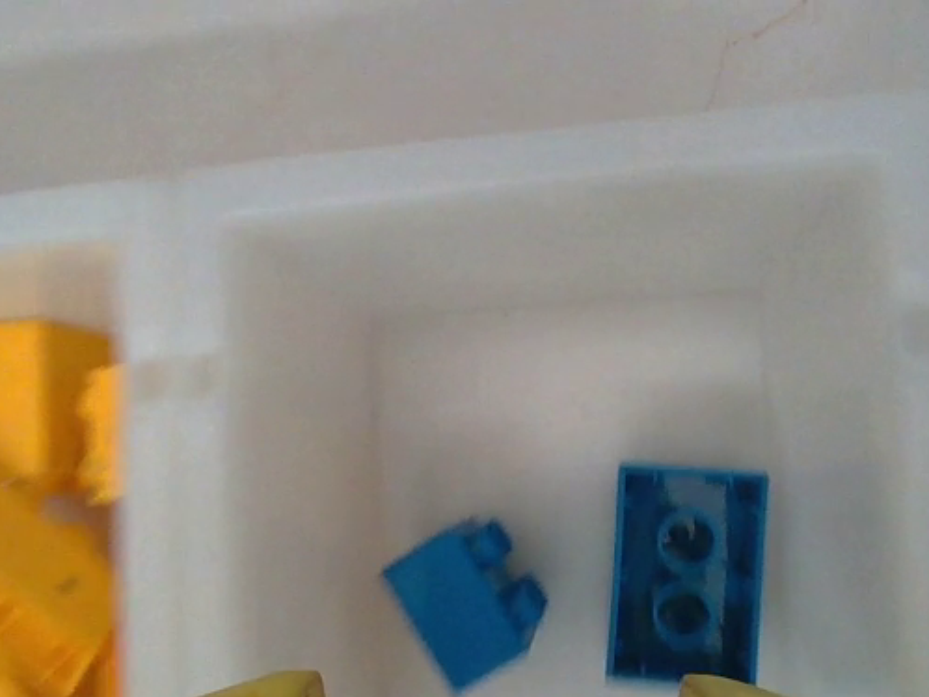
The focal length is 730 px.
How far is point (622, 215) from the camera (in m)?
0.12
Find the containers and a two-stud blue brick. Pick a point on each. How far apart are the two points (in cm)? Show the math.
Containers: at (552, 177), depth ~ 11.3 cm
Two-stud blue brick: at (464, 610), depth ~ 15.3 cm
Difference in the image plane ~ 7.7 cm
Depth difference = 15.3 - 11.3 = 4.0 cm
Straight-line distance = sqrt(difference in the image plane**2 + depth difference**2) = sqrt(7.7**2 + 4.0**2) = 8.7 cm
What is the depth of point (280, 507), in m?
0.13
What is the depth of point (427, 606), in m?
0.15
